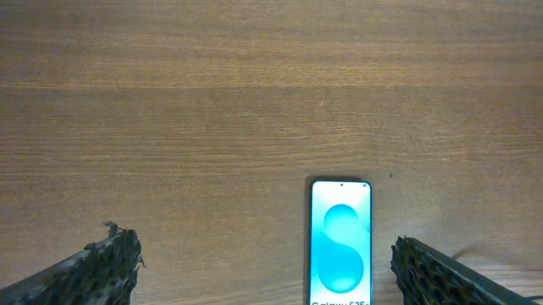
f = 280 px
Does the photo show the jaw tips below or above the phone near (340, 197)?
Below.
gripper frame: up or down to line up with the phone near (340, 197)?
Down.
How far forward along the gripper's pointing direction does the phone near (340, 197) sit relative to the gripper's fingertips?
20.3 centimeters.
